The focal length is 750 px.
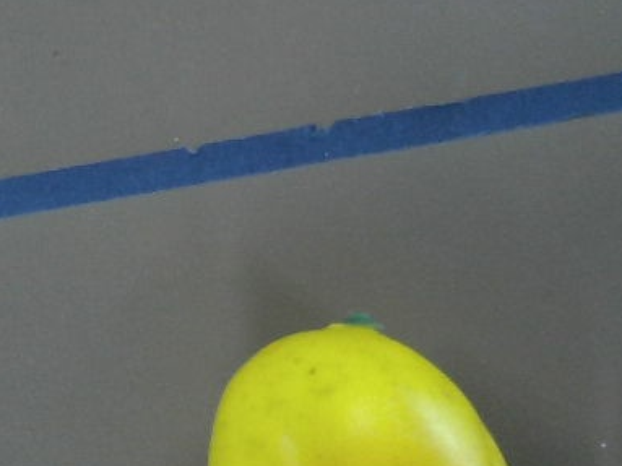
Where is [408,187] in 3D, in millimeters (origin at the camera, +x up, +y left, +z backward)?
(11, -24, -188)

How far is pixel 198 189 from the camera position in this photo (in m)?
0.186

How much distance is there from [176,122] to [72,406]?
0.074m

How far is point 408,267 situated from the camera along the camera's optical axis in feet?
0.612

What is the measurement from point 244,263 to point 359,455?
68 millimetres

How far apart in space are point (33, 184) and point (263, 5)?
0.073 m

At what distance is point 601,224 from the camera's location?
189 millimetres

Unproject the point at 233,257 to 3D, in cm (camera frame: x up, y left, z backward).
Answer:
(-0.6, 1.9, -18.5)

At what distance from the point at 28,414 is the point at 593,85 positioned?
16.1 cm

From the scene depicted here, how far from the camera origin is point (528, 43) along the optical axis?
0.627 ft

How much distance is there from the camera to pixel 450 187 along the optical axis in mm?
188

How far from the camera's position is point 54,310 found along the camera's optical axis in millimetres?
183

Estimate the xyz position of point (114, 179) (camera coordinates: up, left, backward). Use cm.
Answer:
(1.3, 4.9, -18.5)

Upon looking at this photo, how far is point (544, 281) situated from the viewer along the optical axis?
18.8 centimetres

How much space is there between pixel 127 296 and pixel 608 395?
119 millimetres

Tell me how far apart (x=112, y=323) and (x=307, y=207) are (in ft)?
0.182

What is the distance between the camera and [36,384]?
182 millimetres

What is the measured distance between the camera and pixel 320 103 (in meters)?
0.188
